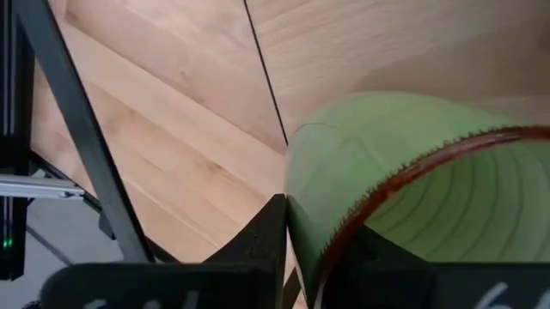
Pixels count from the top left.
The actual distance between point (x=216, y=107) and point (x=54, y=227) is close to 14.2 inches.
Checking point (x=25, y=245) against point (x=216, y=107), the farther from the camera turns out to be point (x=25, y=245).
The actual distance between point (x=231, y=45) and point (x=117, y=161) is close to 8.3 inches.
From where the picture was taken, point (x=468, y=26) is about 5.8 inches away.
